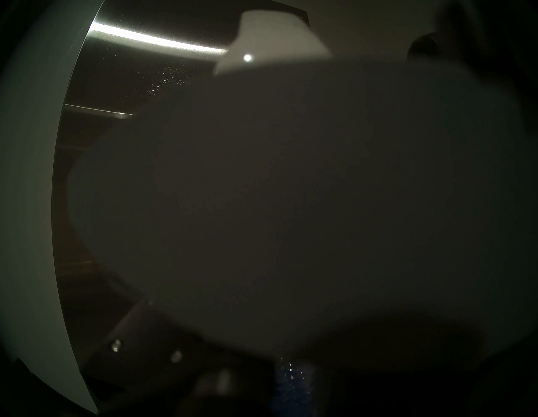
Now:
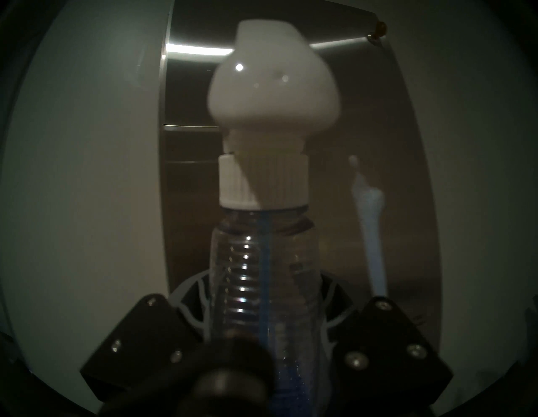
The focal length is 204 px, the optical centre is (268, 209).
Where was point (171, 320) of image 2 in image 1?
on the gripper
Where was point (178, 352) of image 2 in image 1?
on the gripper
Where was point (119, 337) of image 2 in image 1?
on the gripper
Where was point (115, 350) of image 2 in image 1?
on the gripper
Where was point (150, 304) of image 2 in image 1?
on the gripper
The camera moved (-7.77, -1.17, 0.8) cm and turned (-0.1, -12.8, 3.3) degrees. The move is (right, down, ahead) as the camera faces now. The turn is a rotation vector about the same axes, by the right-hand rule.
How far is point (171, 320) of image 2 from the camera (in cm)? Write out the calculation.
Same point in image 1: it moves with the camera, so can't triangulate
Estimated depth ≈ 6.5 cm
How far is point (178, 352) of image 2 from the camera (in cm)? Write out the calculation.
Same point in image 1: it moves with the camera, so can't triangulate
Estimated depth ≈ 5.4 cm
